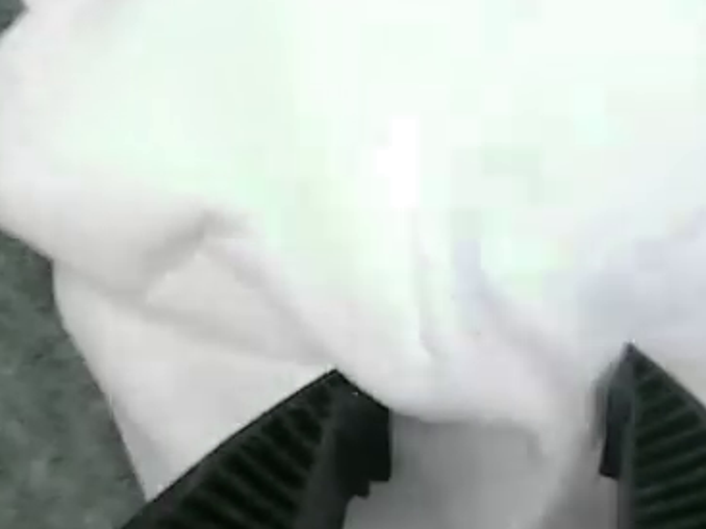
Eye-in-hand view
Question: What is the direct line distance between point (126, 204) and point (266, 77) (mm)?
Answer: Around 27 millimeters

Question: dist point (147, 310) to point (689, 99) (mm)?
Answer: Around 90 millimeters

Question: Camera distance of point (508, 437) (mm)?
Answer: Around 134 millimeters

